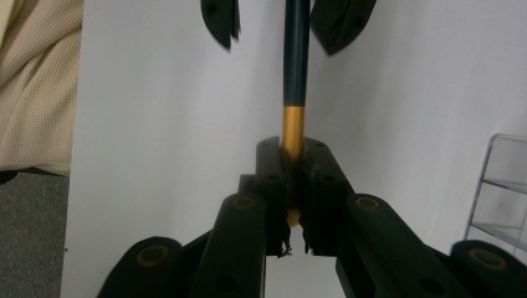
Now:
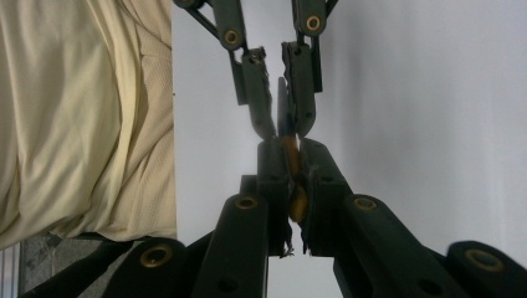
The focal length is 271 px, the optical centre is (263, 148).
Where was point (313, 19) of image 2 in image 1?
moved
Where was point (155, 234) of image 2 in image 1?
[44, 167]
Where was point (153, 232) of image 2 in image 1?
[40, 165]
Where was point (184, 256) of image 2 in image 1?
on the gripper
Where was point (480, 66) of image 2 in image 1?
[468, 45]
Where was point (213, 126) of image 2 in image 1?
[143, 34]
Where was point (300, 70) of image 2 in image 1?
moved
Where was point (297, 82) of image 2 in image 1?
moved
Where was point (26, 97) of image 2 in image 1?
out of view
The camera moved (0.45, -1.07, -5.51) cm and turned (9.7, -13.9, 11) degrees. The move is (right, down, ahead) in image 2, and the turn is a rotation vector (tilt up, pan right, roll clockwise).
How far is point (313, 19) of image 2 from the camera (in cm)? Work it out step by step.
Same point in image 1: it moved, so can't triangulate
Depth by eye ≈ 8.8 cm
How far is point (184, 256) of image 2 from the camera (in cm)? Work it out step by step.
Same point in image 1: it moves with the camera, so can't triangulate
Depth by eye ≈ 6.1 cm
